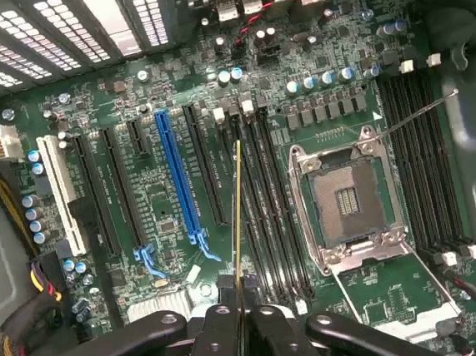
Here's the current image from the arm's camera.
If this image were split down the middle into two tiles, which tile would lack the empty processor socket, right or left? left
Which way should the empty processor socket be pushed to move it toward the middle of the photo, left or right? left
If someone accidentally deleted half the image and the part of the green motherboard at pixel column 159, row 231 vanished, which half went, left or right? left
